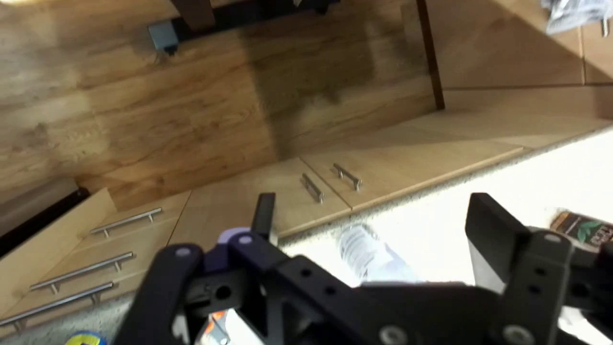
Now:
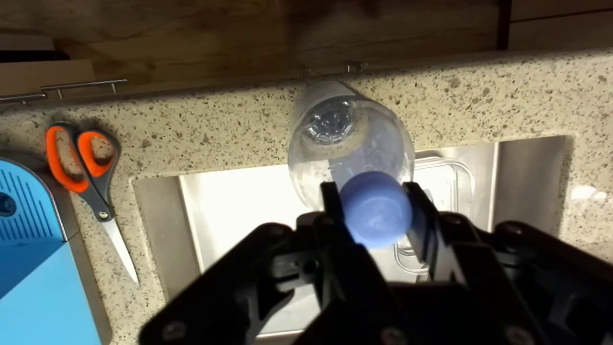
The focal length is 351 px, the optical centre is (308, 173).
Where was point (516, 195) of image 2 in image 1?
hidden
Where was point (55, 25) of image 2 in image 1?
[72, 165]
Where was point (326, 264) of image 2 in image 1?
on the gripper
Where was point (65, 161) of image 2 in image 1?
hidden
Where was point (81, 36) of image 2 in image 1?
[96, 169]
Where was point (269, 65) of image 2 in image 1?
[260, 158]
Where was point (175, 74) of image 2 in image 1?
[182, 182]
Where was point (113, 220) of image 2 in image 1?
out of view
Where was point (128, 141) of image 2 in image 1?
hidden
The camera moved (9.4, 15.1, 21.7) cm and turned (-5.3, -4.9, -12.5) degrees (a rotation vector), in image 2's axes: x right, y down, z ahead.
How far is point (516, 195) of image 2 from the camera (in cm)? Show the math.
Match in image 1: hidden, so can't triangulate
Estimated depth ≈ 55.6 cm
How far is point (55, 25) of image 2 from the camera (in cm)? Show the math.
Match in image 1: (72, 165)
Lens distortion: small
With the camera's turn undone = (72, 165) rotated by (5.3, 4.9, 12.5) degrees = (121, 88)
Shift in x = 121 - 55 = 66 px
Pixels from centre = 121 - 308 = -187 px
Depth = (focal length × move right - pixels from centre × move ahead) / shift = (351 × 9.4 - (-187) × 21.7) / 66 = (3299.4 - (-4057.9)) / 66 = 7357.3 / 66 = 111.5 cm
